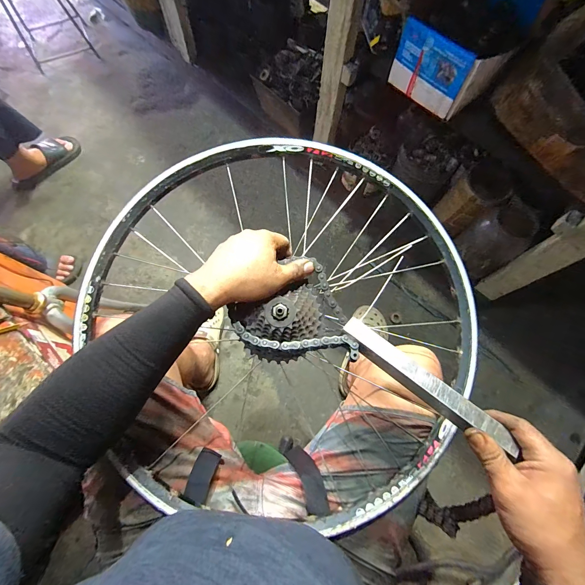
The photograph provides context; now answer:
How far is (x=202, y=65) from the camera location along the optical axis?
4.229 ft

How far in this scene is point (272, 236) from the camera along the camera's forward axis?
389 millimetres

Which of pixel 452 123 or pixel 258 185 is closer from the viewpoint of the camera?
pixel 452 123

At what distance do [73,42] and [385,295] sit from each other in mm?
1892

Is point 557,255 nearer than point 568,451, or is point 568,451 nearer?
point 557,255

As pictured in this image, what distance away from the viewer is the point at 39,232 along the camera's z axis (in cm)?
110.8

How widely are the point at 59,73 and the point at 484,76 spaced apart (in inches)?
65.01

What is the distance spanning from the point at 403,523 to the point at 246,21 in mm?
1589

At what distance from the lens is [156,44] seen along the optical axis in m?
1.40

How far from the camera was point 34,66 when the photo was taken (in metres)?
1.31

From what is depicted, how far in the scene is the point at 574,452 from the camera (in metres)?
0.88

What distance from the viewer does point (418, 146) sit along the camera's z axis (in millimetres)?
840

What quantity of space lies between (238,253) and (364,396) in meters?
0.28

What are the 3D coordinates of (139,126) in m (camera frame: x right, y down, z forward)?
(-0.629, -0.681, 1.246)

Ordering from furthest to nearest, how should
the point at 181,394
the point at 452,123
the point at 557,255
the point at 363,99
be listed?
the point at 363,99
the point at 452,123
the point at 557,255
the point at 181,394

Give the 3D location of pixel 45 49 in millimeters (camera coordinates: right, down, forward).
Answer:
(-1121, -1106, 1380)

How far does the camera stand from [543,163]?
2.112 ft

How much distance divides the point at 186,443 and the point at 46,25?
6.565 feet

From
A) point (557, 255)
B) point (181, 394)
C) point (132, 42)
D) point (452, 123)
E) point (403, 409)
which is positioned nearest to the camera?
point (403, 409)

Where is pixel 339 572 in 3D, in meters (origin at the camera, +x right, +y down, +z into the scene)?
(0.053, 0.315, 0.342)

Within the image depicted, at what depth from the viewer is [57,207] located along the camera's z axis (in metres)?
1.16

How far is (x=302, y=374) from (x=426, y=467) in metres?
0.57

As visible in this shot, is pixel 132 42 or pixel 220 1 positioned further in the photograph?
pixel 132 42
